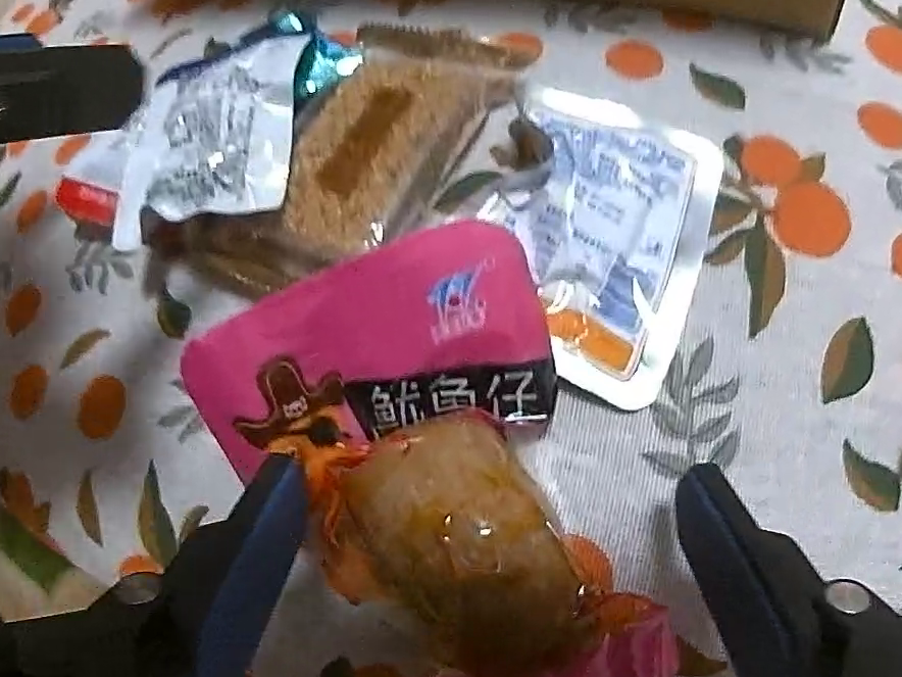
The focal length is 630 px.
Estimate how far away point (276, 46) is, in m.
0.190
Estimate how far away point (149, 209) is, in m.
0.168
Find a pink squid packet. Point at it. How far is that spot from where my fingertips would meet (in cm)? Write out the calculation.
Where the fingertips would meet: at (494, 474), depth ≈ 12.9 cm
Pink squid packet: at (423, 327), depth ≈ 12.8 cm
Forward = object depth - fingertip depth = 12.8 - 12.9 = -0.1 cm
Right of the fingertips ≈ -1.4 cm
Down from the fingertips ≈ -3.1 cm
Total distance = sqrt(forward^2 + right^2 + down^2) = sqrt((-0.1)^2 + (-1.4)^2 + (-3.1)^2) = 3.4 cm
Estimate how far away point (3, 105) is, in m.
0.088
